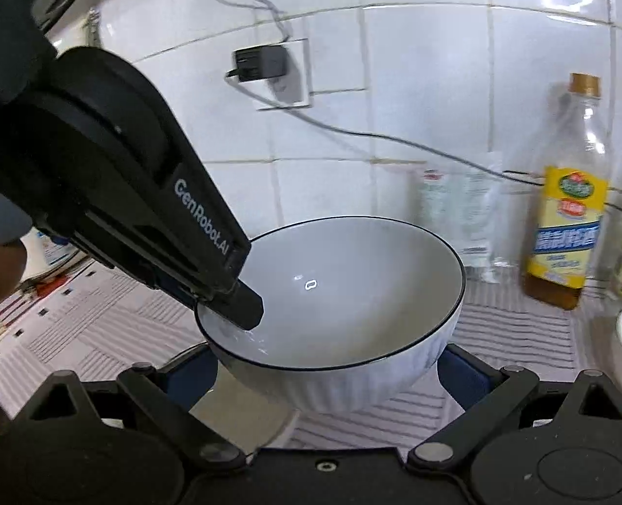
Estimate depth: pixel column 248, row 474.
Around 51 mm.
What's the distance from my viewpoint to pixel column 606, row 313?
Around 329 mm.
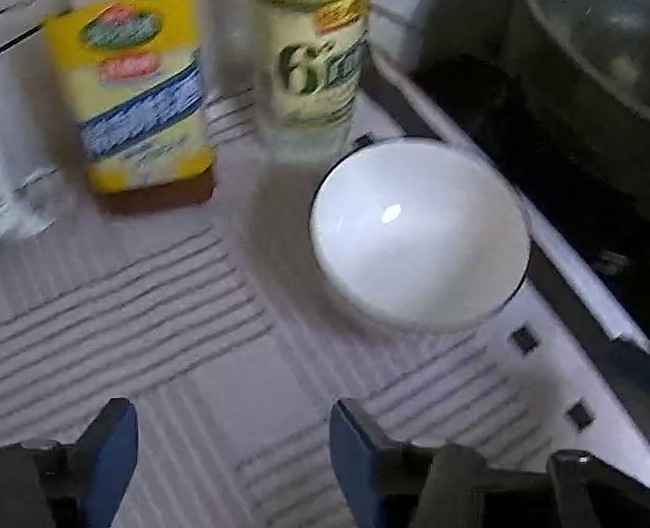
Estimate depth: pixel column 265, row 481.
Around 334 mm.
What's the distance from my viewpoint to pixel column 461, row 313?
Around 340 mm.
